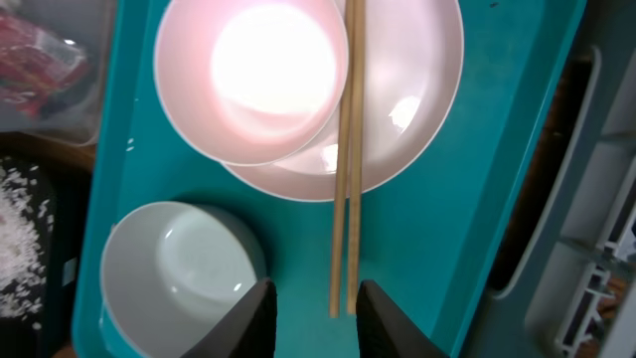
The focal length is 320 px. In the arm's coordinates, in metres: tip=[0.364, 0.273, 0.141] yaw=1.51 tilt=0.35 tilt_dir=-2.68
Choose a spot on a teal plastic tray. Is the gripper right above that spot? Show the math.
Teal plastic tray: pixel (435, 214)
Spot straight below the gripper: (347, 212)
Error right in the image ≈ 0.057 m
Error up in the image ≈ -0.006 m
Image right, in the arm's axes = (cos(yaw), sin(yaw)) = (cos(1.51), sin(1.51)) = (0.061, 0.998)
Image up, in the arm's axes = (-sin(yaw), cos(yaw)) = (-0.998, 0.061)
Move = error right × image right + error up × image up = 0.057 × (0.061, 0.998) + (-0.006) × (-0.998, 0.061) = (0.009, 0.057) m
Goal = tip + move = (0.364, 0.273) + (0.009, 0.057) = (0.373, 0.330) m
Distance to move = √(0.009² + 0.057²) = 0.058 m
Lined up (within 0.02 m)? 0.058 ≥ 0.02, so no
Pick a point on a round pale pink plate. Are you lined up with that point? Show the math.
Round pale pink plate: pixel (413, 26)
Spot straight below the gripper: (347, 212)
Error right in the image ≈ 0.037 m
Error up in the image ≈ 0.115 m
Image right, in the arm's axes = (cos(yaw), sin(yaw)) = (cos(1.51), sin(1.51)) = (0.061, 0.998)
Image up, in the arm's axes = (-sin(yaw), cos(yaw)) = (-0.998, 0.061)
Move = error right × image right + error up × image up = 0.037 × (0.061, 0.998) + 0.115 × (-0.998, 0.061) = (-0.113, 0.044) m
Goal = tip + move = (0.364, 0.273) + (-0.113, 0.044) = (0.251, 0.317) m
Distance to move = √((-0.113)² + 0.044²) = 0.121 m
Lined up (within 0.02 m)? 0.121 ≥ 0.02, so no
